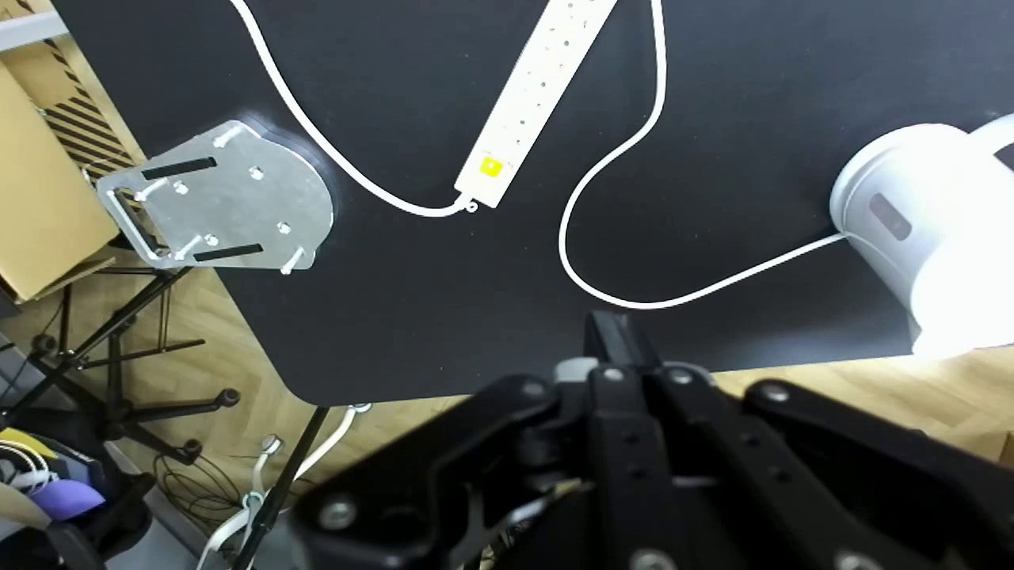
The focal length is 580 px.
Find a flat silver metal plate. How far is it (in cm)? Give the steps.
Position in the image: (230, 203)
Endpoints: (189, 140), (248, 268)
Size in the image = sqrt((248 - 189)^2 + (268 - 140)^2) = 141 px
Actual size ≈ 16.7 cm
Depth = focal length * actual size / size in the image = 580 * 16.7 / 141 = 68.7 cm
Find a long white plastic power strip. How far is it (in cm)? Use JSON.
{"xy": [535, 96], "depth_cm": 56.2}
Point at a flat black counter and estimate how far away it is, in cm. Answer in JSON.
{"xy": [413, 317], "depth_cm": 77.5}
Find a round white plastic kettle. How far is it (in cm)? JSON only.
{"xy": [939, 214], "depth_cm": 45.8}
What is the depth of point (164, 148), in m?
0.667
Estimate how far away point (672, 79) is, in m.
0.561
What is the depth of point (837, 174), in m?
0.596
